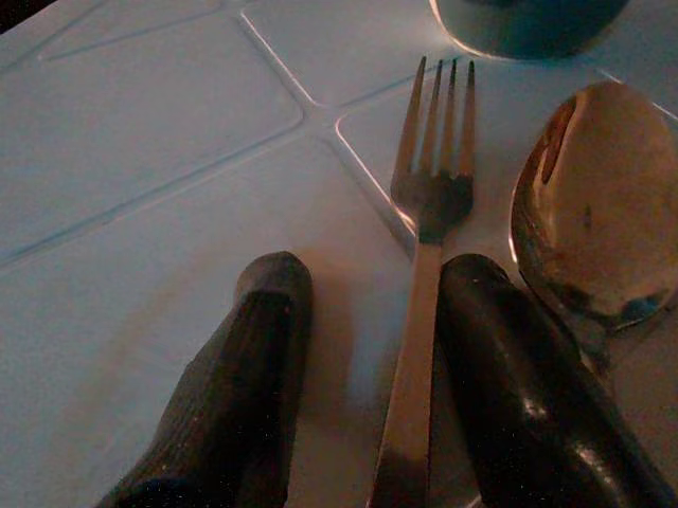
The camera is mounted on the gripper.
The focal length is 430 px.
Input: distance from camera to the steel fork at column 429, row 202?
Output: 0.116 m
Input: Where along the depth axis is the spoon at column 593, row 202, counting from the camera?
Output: 0.096 m
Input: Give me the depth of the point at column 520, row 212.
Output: 0.100 m
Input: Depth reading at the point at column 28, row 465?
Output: 0.086 m
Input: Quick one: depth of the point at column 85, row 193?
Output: 0.122 m
